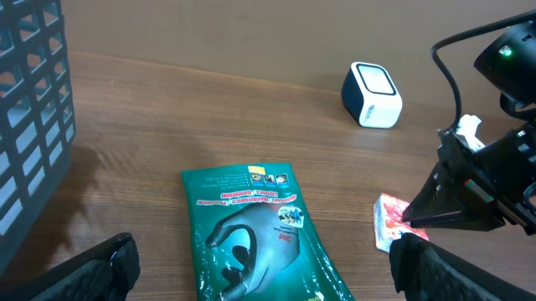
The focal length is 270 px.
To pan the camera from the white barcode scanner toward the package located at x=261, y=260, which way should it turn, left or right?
left
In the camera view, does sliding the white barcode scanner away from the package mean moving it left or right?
right
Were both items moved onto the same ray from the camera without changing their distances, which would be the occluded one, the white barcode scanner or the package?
the white barcode scanner
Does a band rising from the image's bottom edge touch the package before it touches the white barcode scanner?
yes
